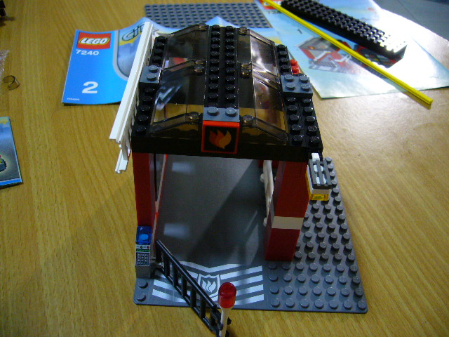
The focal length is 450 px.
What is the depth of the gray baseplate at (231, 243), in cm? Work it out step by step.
Endpoints: (133, 298), (368, 306)
Real size ≈ 15.1 cm
Size in pixels = √((368 - 133)² + (306 - 298)²) = 235 px
Depth = focal length · real size / size in pixels = 450 · 15.1 / 235 = 28.9 cm
